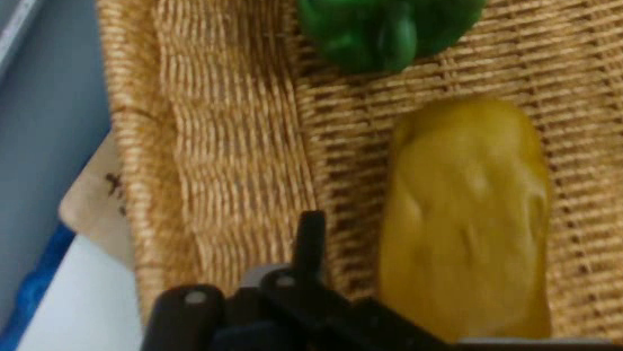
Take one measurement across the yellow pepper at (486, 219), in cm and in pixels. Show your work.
Real size ≈ 5.1 cm
Endpoints: (384, 218), (549, 220)
Size in pixels = √((549 - 384)² + (220 - 218)²) = 165 px
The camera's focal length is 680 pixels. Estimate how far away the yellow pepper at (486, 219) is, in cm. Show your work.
Distance from the camera = focal length × real size / size in pixels = 680 × 5.1 / 165 = 21.0 cm
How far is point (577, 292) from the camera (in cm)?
24.6
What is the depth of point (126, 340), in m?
0.268
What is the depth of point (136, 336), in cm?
26.8
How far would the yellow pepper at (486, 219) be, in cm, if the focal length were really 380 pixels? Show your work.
Distance from the camera = focal length × real size / size in pixels = 380 × 5.1 / 165 = 11.7 cm
